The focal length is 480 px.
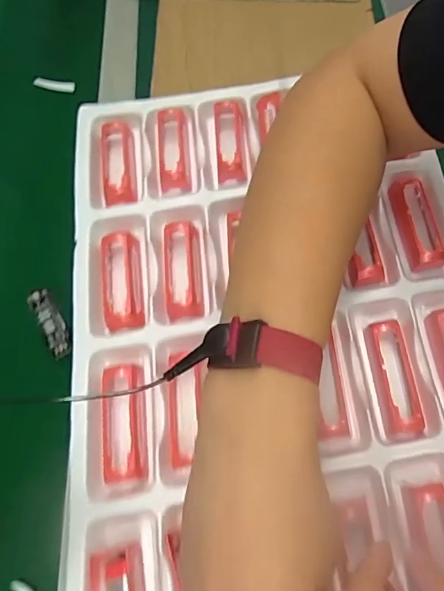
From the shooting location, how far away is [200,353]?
25.2 centimetres

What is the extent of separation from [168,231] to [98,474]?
7.29 inches

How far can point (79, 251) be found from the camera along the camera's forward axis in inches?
16.65

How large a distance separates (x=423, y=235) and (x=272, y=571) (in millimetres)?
262

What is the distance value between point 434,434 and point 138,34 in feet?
1.887

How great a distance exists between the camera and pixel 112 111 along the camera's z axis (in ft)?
1.503

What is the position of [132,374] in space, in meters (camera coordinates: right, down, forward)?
(-0.061, 0.054, 0.382)

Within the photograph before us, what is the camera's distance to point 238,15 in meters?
0.561

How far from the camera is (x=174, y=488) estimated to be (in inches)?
13.74

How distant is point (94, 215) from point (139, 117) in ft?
0.368

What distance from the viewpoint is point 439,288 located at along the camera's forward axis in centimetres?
35.5

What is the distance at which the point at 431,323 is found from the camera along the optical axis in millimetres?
349

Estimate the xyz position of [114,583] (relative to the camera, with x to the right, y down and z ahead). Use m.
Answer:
(-0.061, 0.175, 0.344)

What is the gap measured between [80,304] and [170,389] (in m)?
0.105

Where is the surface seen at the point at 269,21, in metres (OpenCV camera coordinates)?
(0.062, -0.352, 0.565)

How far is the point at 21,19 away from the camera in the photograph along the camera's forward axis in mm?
1150

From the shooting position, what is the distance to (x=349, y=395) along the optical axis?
345 mm

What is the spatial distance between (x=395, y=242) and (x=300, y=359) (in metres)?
0.179
